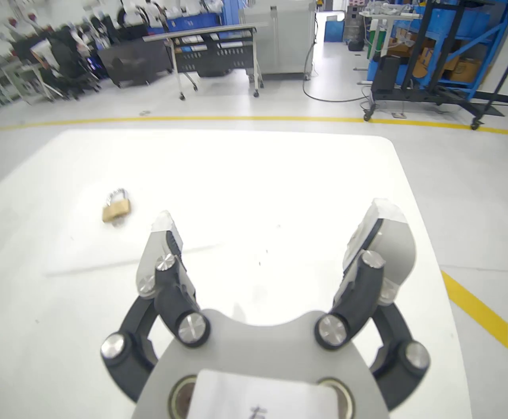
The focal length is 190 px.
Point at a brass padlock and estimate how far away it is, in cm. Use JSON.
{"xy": [119, 208], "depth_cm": 32.7}
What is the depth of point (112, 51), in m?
3.35
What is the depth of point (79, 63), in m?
3.31
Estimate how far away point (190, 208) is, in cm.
33.0
